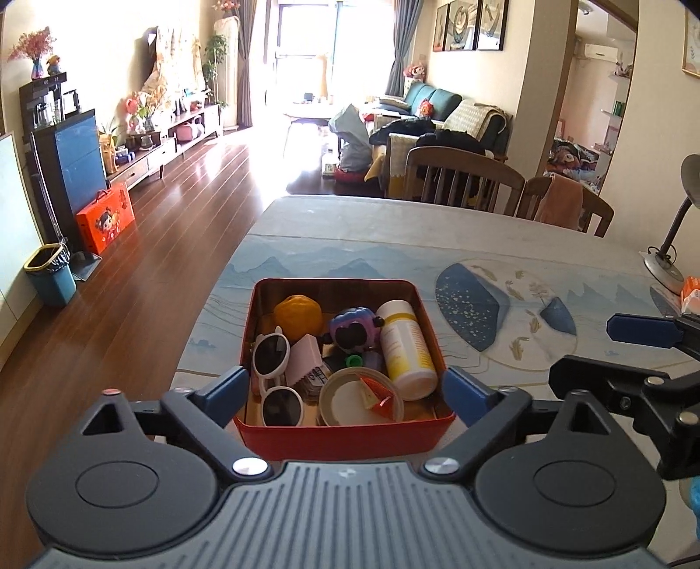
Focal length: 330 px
### With axes x right, y up, z backward, give the vector in inches that goes from the camera to the white bottle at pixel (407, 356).
[2.3, -2.4, -11.9]

### Relative to the camera, what is the 3D location of the purple toy? Give three values in inches along the axes x right, y up, z backward.
[0.3, -1.4, -12.8]

